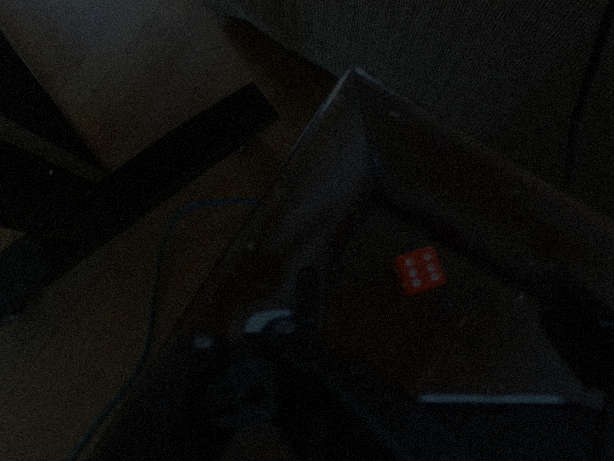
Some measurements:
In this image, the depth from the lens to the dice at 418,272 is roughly 18.2 centimeters.
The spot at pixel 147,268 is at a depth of 86.3 centimeters.
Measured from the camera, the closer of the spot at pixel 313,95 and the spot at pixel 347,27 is the spot at pixel 347,27.
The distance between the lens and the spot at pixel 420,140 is 16.7 centimeters.
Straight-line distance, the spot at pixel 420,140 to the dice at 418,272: 5.0 centimeters.
